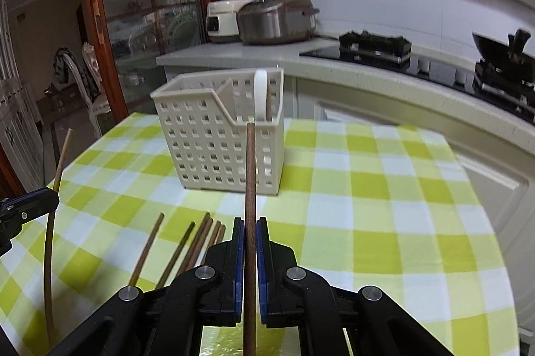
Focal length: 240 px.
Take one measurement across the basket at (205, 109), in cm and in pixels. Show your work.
Physical size ≈ 16.5 cm
Edges: (217, 71), (217, 189)
Size in the image = 189 - 71 = 118 px
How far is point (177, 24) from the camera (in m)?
1.235
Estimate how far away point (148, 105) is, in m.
1.299
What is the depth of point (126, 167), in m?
0.420
